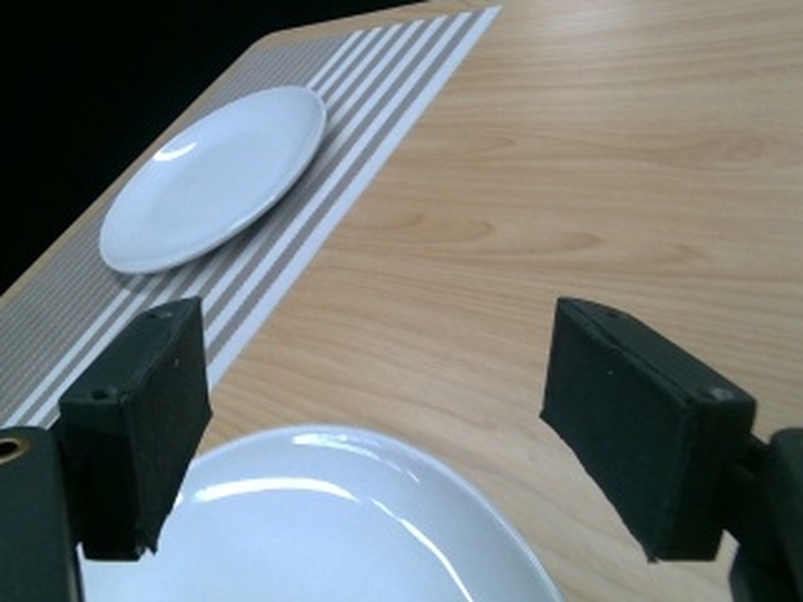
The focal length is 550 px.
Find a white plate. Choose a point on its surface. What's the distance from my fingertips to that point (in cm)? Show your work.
Where the fingertips would meet: at (375, 332), depth ~ 11.2 cm
White plate: at (229, 166), depth ~ 44.3 cm
Forward = object depth - fingertip depth = 44.3 - 11.2 = 33.1 cm
Right of the fingertips ~ -9.3 cm
Down from the fingertips ~ -11.5 cm
Total distance = sqrt(forward**2 + right**2 + down**2) = sqrt(33.1**2 + (-9.3)**2 + (-11.5)**2) = 36.3 cm
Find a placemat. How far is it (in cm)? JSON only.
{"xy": [375, 68], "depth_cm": 43.3}
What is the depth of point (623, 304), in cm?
20.5
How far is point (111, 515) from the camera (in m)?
0.071
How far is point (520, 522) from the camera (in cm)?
17.4
